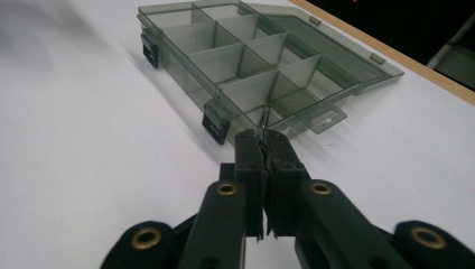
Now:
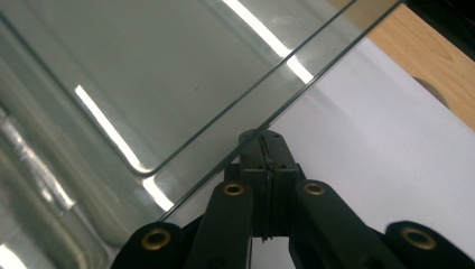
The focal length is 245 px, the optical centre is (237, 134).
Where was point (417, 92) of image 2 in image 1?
[434, 87]
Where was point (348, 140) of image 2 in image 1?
[407, 97]
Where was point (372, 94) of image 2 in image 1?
[413, 85]
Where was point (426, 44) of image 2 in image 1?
[435, 78]
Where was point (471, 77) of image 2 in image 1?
[464, 92]
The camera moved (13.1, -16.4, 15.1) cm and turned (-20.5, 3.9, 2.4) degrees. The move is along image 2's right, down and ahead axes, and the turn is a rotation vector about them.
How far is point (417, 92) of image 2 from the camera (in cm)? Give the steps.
In image 1: (434, 87)
Lens distortion: small
Without the rotation = (434, 87) rotated by (20.5, -3.9, -2.4) degrees = (430, -19)
Parallax in y = -19 - 92 = -111 px
Pixels from centre = -19 - 134 = -153 px
Depth = (focal length * move down - pixels from centre * move ahead) / parallax = (245 * (-16.4) - (-153) * 15.1) / (-111) = (-4018 - (-2310.3)) / (-111) = -1707.7 / (-111) = 15.4 cm
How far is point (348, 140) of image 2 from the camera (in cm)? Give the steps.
In image 1: (407, 97)
Lens distortion: small
Without the rotation = (407, 97) rotated by (20.5, -3.9, -2.4) degrees = (400, -6)
Parallax in y = -6 - 140 = -146 px
Pixels from centre = -6 - 134 = -140 px
Depth = (focal length * move down - pixels from centre * move ahead) / parallax = (245 * (-16.4) - (-140) * 15.1) / (-146) = (-4018 - (-2114)) / (-146) = -1904 / (-146) = 13.0 cm
